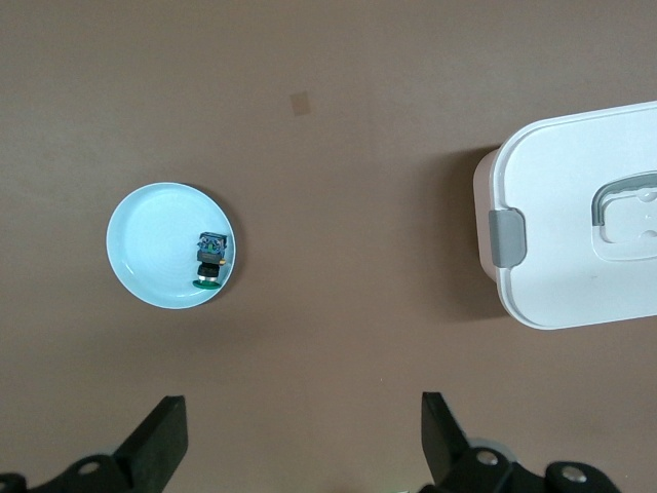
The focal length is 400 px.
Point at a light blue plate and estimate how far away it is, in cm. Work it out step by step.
Pixel: (156, 226)
Edge pixels: (107, 245), (234, 245)
Apparent size = 234 - 107 = 127 px
Real size ≈ 18.5 cm
Distance = focal length * real size / apparent size = 400 * 18.5 / 127 = 58.3 cm
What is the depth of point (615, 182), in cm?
42.0
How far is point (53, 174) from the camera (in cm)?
57.0
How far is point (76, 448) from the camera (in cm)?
65.1
